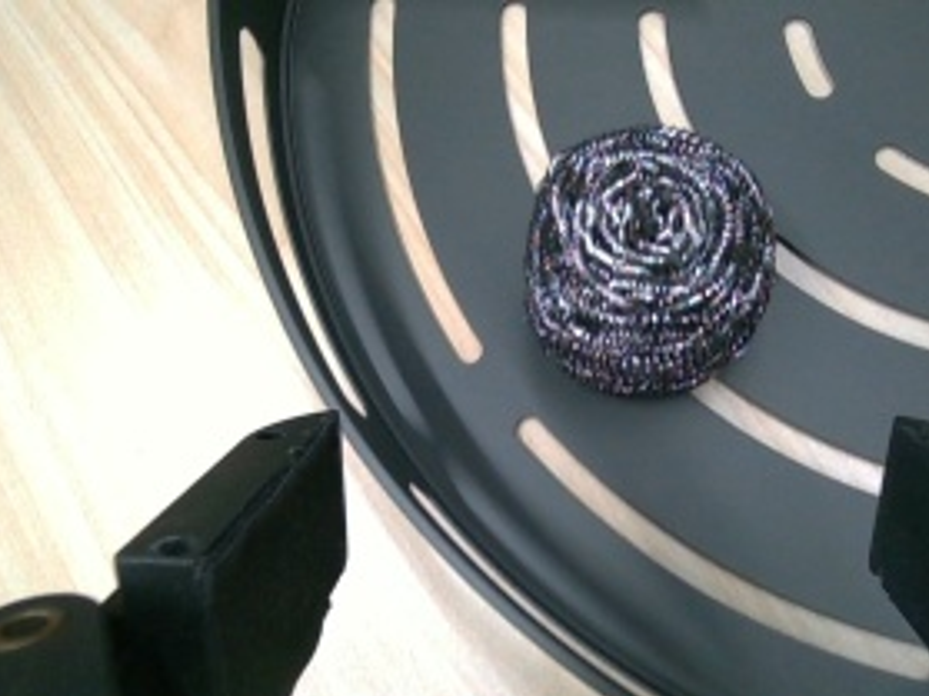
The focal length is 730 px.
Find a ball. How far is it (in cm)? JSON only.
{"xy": [650, 254], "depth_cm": 15.4}
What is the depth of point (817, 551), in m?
0.177
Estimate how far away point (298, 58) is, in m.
0.214
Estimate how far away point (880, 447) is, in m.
0.179
